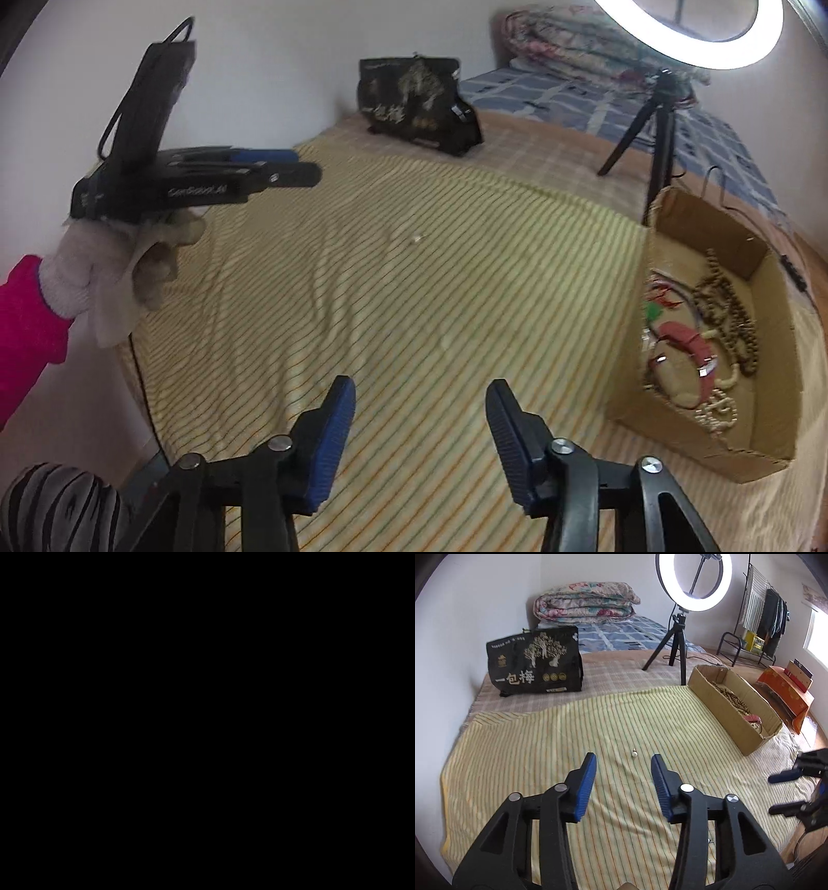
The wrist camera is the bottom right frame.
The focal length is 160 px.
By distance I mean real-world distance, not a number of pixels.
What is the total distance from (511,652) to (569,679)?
15.4 cm

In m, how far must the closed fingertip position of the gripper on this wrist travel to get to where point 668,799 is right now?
0.066

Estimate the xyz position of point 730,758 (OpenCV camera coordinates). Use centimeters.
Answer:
(20.9, 8.1, 24.9)

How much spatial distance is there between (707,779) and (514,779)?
0.307 metres

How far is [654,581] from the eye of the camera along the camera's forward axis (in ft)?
3.869

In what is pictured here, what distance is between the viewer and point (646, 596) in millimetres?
1296

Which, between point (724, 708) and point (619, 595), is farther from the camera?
point (619, 595)

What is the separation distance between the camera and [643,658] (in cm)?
51.9

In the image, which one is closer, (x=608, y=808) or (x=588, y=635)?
(x=608, y=808)

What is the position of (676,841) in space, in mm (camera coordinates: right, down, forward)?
(72, 164, 154)

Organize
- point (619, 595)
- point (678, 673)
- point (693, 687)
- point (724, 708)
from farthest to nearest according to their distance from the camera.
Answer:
point (619, 595)
point (678, 673)
point (693, 687)
point (724, 708)

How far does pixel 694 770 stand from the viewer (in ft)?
0.763

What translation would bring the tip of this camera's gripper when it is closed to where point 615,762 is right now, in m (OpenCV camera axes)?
(-0.010, 0.034, 0.106)

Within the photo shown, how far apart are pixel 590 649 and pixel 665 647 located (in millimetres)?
350

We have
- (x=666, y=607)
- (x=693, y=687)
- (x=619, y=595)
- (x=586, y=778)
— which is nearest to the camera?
(x=586, y=778)

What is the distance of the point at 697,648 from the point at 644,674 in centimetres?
55.9

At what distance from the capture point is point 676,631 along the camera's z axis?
366mm

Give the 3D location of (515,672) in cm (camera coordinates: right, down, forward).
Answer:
(-24.1, -10.2, 29.3)

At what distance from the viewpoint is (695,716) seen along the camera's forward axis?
12.93 inches

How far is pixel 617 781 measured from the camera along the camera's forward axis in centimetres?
21.3

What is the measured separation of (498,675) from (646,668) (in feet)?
1.350

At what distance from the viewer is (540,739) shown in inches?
9.75

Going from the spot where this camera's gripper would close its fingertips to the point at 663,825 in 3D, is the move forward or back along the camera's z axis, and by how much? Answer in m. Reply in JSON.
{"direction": "forward", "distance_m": 0.040}

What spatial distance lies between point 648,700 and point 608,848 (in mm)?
292

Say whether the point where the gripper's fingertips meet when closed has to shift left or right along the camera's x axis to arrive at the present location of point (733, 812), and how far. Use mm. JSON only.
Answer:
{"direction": "right", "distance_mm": 52}

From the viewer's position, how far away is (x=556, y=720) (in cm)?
28.2

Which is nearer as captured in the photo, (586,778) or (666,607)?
(586,778)
